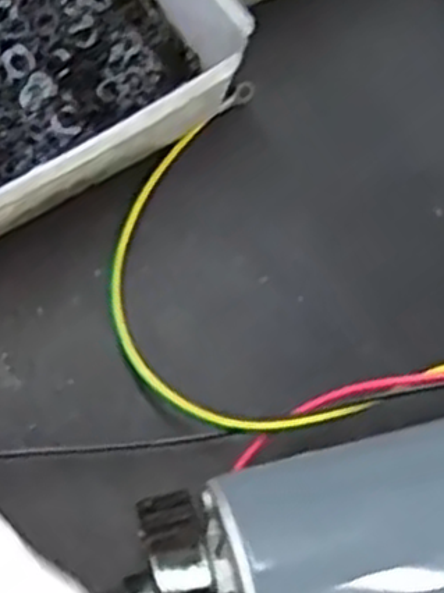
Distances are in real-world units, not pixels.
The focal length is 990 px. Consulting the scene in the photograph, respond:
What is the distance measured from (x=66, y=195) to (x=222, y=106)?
0.279ft

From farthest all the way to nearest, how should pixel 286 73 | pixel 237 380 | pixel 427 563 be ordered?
pixel 286 73
pixel 237 380
pixel 427 563

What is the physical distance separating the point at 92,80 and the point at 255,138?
0.253 ft

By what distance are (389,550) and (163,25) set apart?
0.261m

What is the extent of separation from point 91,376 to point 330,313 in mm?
105

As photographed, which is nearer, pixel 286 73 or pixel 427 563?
pixel 427 563

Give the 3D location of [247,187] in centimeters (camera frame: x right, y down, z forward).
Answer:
(1.1, -4.8, 43.3)

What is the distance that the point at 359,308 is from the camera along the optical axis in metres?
0.423

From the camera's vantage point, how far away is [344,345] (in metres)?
0.417

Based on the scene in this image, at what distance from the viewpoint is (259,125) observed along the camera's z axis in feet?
1.458

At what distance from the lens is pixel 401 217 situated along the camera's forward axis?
1.422 ft

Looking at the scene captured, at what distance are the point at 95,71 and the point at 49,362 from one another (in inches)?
5.22

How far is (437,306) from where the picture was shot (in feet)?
1.392

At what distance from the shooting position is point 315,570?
0.321 meters

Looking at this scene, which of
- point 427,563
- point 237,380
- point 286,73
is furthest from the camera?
point 286,73

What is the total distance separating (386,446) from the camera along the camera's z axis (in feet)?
1.116

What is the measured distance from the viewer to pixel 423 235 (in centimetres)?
43.2

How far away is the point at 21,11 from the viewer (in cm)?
44.4

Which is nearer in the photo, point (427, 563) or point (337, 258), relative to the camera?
point (427, 563)

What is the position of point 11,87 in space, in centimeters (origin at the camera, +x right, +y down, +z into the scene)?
(-9.3, -9.2, 43.0)

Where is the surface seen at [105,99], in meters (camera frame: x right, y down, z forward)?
(-0.052, -0.087, 0.432)

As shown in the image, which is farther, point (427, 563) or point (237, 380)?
point (237, 380)

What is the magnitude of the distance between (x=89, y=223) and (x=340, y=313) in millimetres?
114
